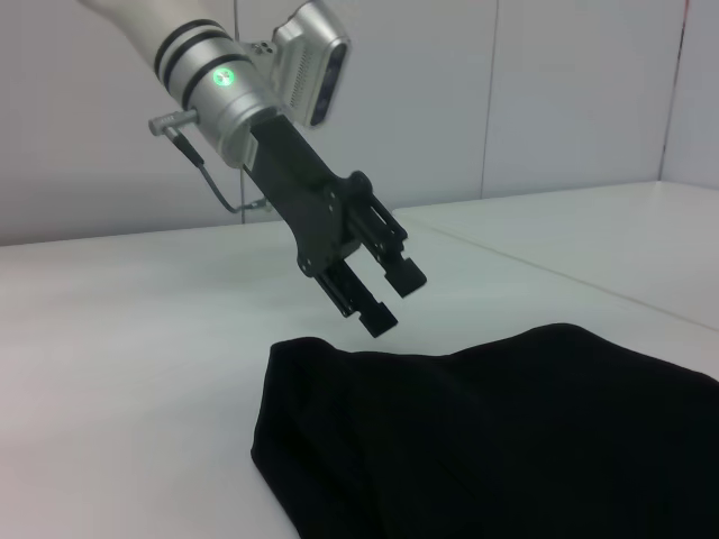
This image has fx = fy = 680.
farther object (pixel (411,308) | pixel (203,144)):
pixel (203,144)
camera proximity pixel (158,113) vs pixel (175,463):
pixel (175,463)
camera depth of pixel (407,218):
92 centimeters
pixel (203,144) ↔ pixel (407,218) distance:
28 centimeters
